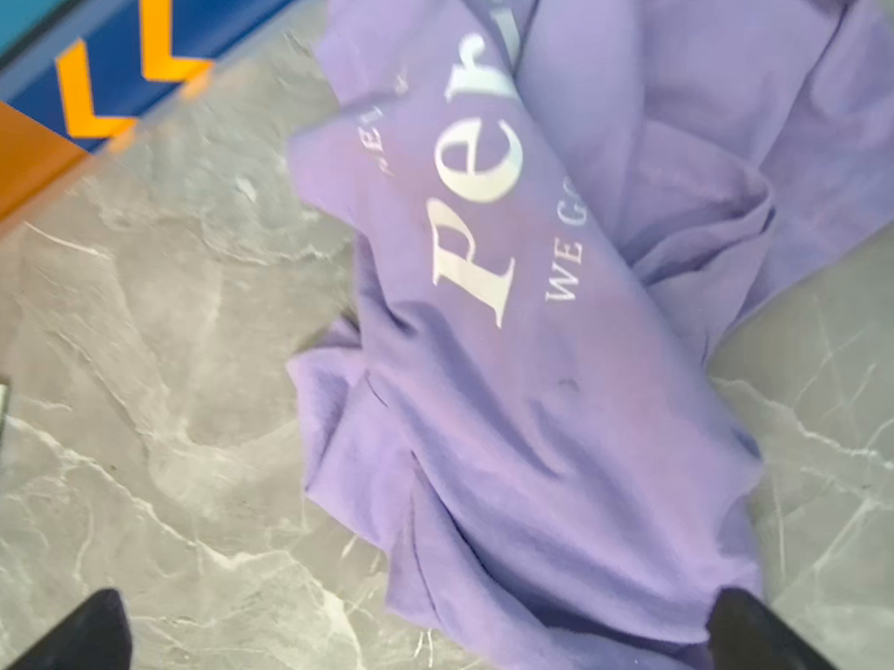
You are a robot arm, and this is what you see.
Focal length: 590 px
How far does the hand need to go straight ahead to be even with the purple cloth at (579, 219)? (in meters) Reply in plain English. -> Looking down the gripper's axis, the fingertips are behind the purple cloth at (579, 219) by 0.106 m.
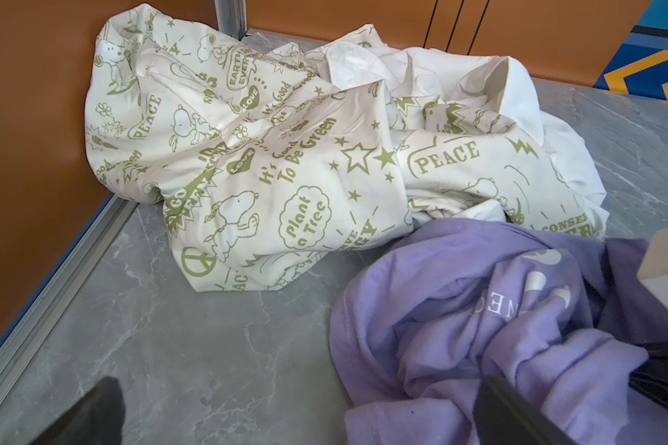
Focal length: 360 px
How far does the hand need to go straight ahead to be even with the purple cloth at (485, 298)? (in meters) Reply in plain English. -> Looking down the gripper's axis, the fingertips are behind the purple cloth at (485, 298) by 0.117 m.
